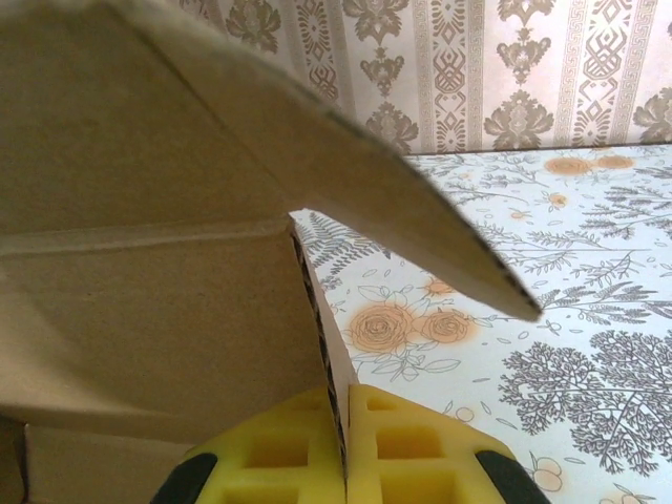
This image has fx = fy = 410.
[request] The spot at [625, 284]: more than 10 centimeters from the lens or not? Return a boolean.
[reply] True
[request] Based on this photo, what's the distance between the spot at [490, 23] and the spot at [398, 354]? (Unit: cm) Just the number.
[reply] 33.8
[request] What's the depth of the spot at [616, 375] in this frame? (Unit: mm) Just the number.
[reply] 209
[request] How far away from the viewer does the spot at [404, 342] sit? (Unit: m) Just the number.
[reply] 0.252
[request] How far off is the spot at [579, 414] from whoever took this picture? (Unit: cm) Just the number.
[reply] 19.6
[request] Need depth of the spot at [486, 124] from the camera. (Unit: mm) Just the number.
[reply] 449
